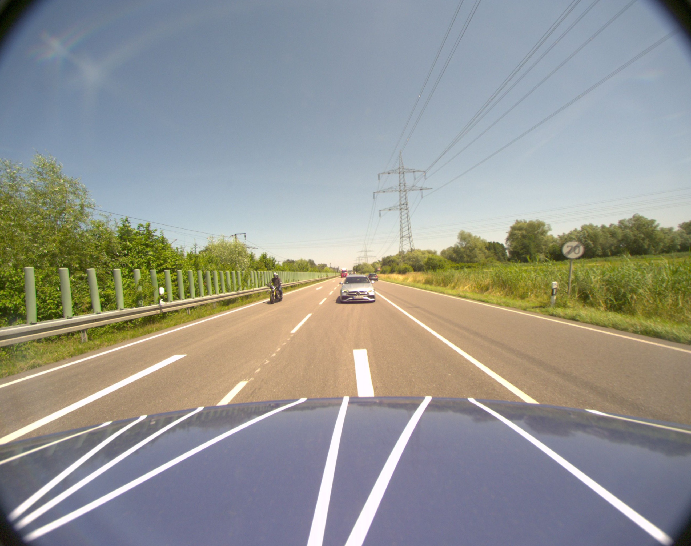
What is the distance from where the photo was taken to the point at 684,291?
667 cm

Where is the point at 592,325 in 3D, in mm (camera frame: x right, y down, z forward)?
(6543, 1315, 6454)

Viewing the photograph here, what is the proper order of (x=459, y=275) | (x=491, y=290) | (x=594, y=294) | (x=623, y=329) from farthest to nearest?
(x=459, y=275)
(x=491, y=290)
(x=594, y=294)
(x=623, y=329)

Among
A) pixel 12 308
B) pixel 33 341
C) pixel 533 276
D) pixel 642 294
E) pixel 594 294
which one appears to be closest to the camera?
pixel 33 341

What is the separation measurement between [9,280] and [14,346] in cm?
348

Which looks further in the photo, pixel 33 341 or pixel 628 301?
pixel 628 301

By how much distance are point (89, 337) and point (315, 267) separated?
199 ft

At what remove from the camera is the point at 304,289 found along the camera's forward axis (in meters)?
26.1

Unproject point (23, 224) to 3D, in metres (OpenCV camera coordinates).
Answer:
(-9.69, -1.52, 7.27)

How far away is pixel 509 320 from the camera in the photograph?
7803 mm

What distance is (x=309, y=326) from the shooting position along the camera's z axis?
7.75 m

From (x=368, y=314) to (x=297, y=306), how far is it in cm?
463

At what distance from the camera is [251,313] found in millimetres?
11065

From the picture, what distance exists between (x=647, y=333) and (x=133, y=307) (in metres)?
13.4

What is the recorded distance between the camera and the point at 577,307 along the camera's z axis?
960 cm

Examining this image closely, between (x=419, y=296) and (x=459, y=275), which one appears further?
(x=459, y=275)

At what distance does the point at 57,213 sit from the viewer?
30.0 ft

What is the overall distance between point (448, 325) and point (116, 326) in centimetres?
950

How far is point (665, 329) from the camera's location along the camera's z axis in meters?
5.84

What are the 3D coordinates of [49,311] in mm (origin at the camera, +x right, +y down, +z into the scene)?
(-8380, 1002, 6832)

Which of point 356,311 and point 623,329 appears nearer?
point 623,329

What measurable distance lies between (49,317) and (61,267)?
3044mm

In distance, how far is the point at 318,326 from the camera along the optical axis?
25.3 ft
